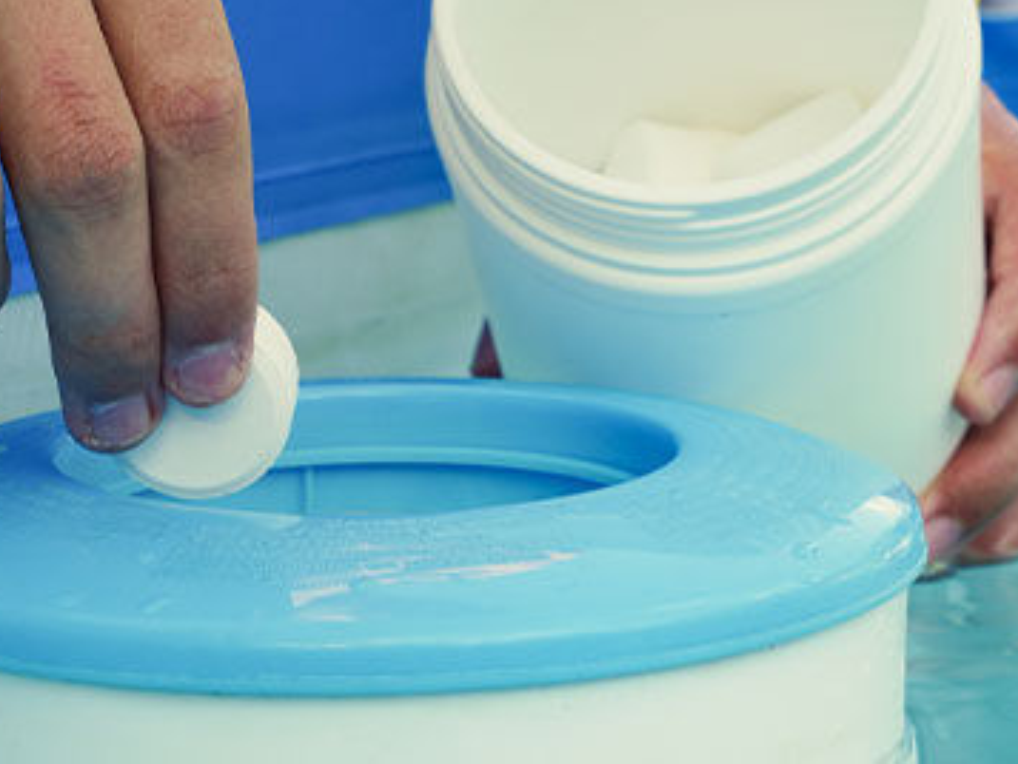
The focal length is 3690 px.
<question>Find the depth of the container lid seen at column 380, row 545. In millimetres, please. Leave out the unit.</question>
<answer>575</answer>
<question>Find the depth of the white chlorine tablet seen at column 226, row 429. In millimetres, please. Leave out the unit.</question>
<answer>607</answer>
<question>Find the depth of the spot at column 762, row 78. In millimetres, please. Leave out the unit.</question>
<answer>875</answer>
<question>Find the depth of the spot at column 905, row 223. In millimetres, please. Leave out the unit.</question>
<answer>729</answer>
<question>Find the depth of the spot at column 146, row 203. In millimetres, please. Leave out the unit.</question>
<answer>566</answer>
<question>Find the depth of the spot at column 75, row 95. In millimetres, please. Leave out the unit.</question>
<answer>552</answer>
